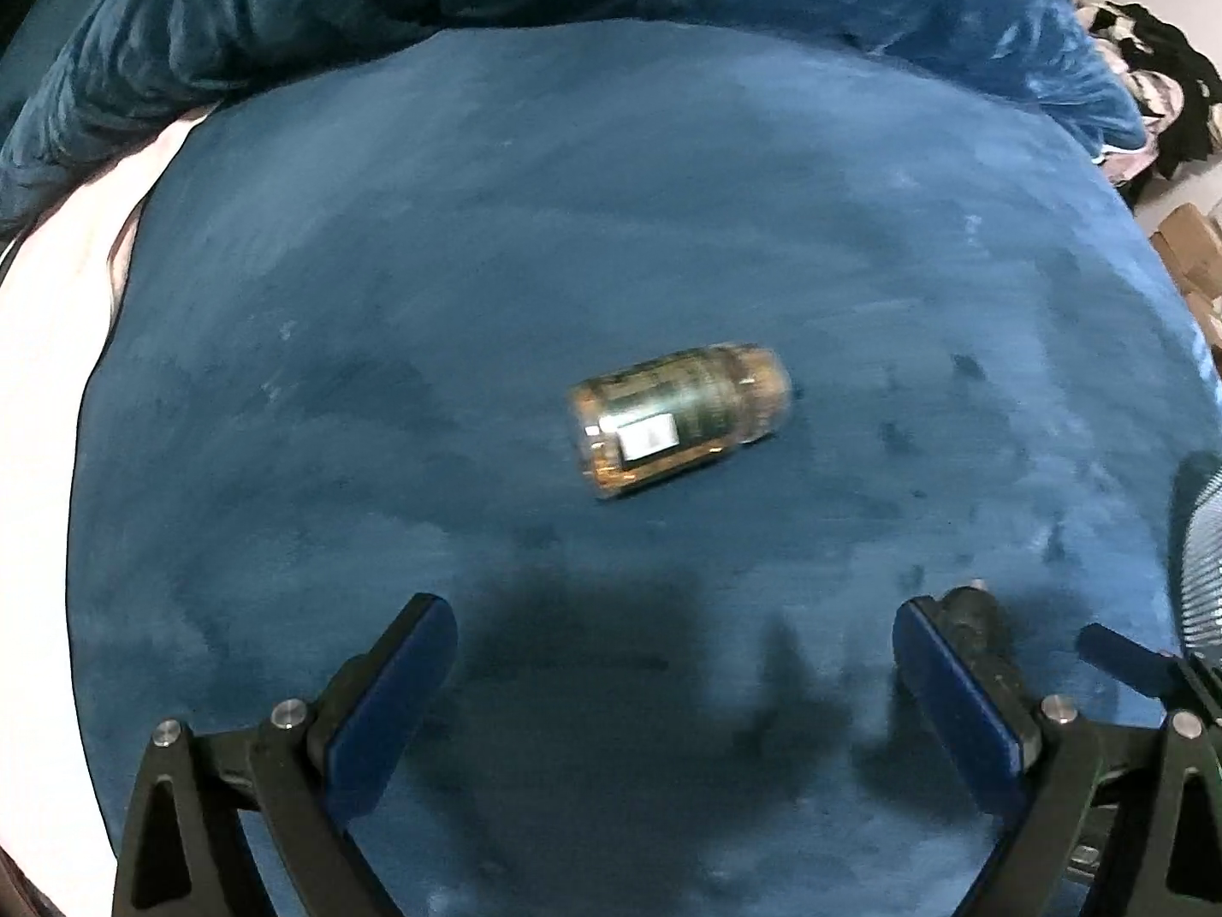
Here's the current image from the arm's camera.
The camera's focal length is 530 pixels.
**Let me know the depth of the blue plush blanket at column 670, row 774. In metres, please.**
~0.170 metres

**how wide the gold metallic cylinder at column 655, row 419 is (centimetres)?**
~4.3 centimetres

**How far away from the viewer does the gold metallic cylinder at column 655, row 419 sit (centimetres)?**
~18.8 centimetres

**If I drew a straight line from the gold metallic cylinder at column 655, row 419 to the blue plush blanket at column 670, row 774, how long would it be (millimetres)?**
~133 millimetres

